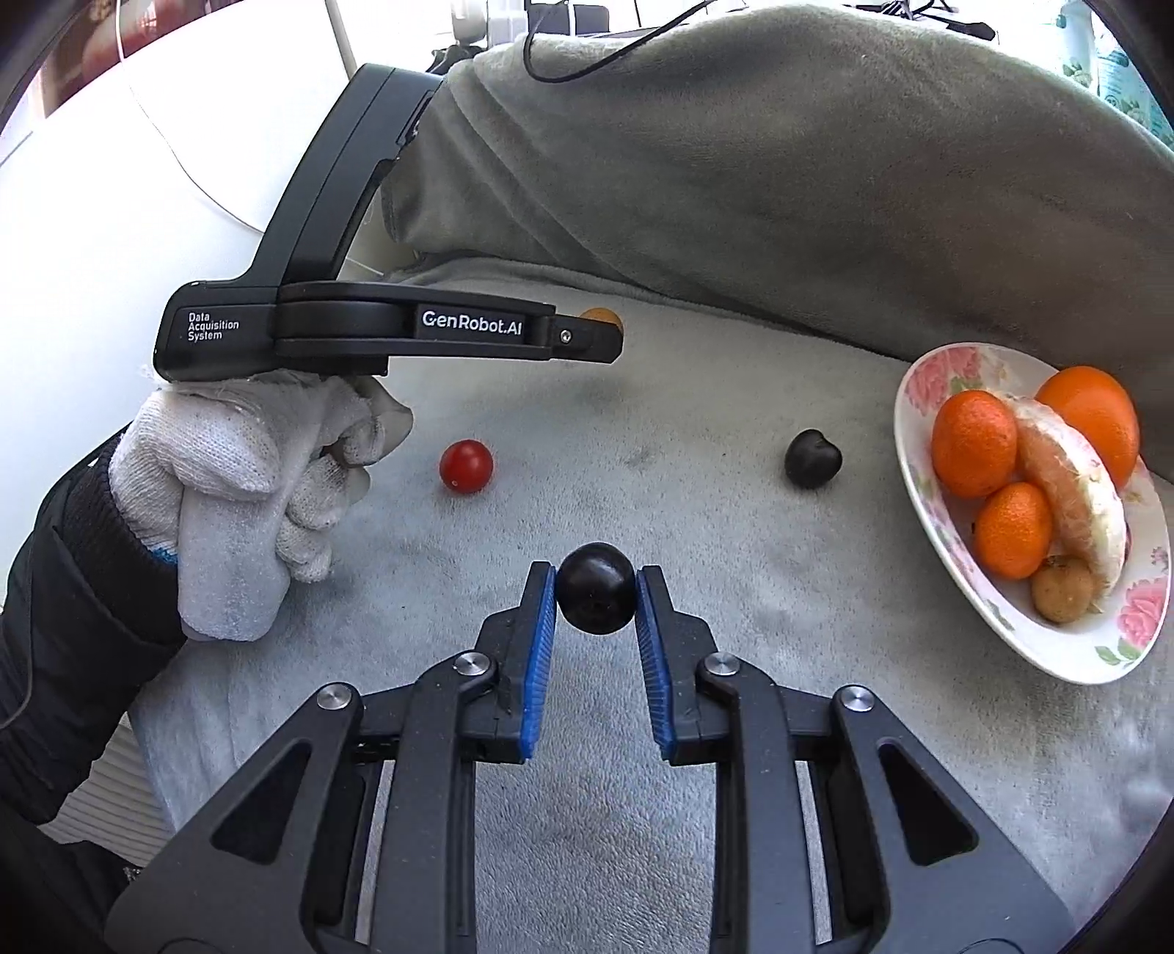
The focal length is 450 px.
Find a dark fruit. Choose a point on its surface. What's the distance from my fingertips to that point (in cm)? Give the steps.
Where the fingertips would meet: pixel (593, 589), depth ≈ 12.9 cm
Dark fruit: pixel (596, 577), depth ≈ 10.8 cm
Ahead = object depth - fingertip depth = 10.8 - 12.9 = -2.1 cm
Right of the fingertips ≈ 0.1 cm
Down from the fingertips ≈ -0.9 cm
Total distance = √(ahead² + right² + down²) = √((-2.1)² + 0.1² + (-0.9)²) = 2.3 cm
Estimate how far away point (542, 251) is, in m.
0.33
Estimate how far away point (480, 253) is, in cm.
36.2
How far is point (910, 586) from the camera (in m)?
0.13
